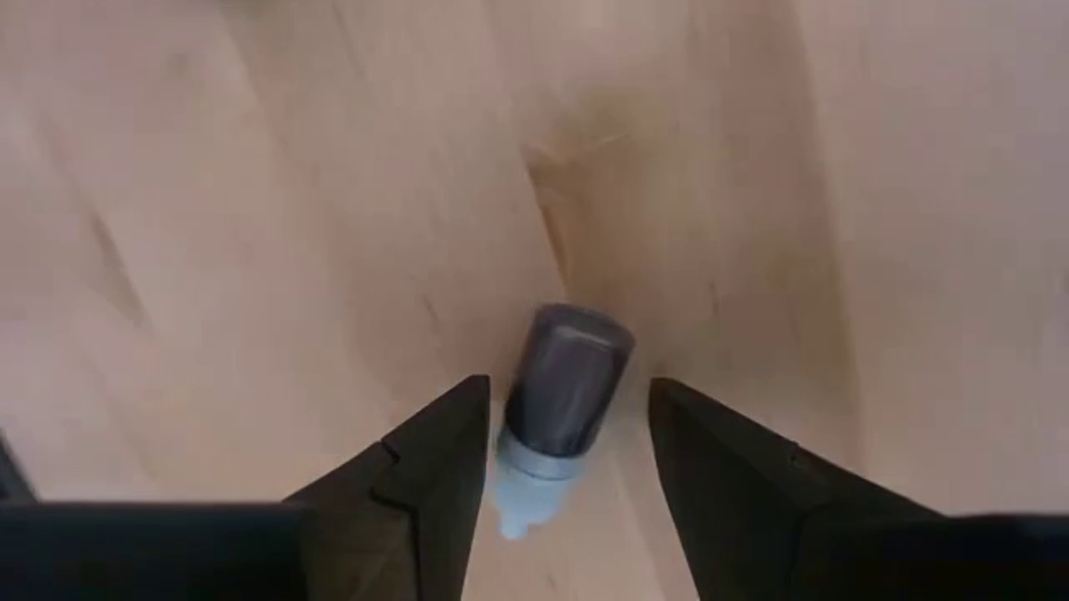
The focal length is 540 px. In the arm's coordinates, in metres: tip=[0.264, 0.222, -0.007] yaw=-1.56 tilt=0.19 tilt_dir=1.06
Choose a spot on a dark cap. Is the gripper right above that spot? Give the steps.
Dark cap: pixel (565, 398)
Going straight down, the gripper lands at: (582, 396)
Offset right in the image: about -0.003 m
Offset up in the image: about 0.005 m
Image right, in the arm's axes = (cos(yaw), sin(yaw)) = (cos(-1.56), sin(-1.56)) = (0.011, -1.000)
Image up, in the arm's axes = (-sin(yaw), cos(yaw)) = (1.000, 0.011)
Move = offset right * image right + offset up * image up = -0.003 * (0.011, -1.000) + 0.005 * (1.000, 0.011) = (0.005, 0.003) m
Goal = tip + move = (0.264, 0.222) + (0.005, 0.003) = (0.269, 0.225) m
Distance to move = sqrt(0.005^2 + 0.003^2) = 0.006 m
Lined up (within 0.02 m)? 0.006 < 0.02, so yes
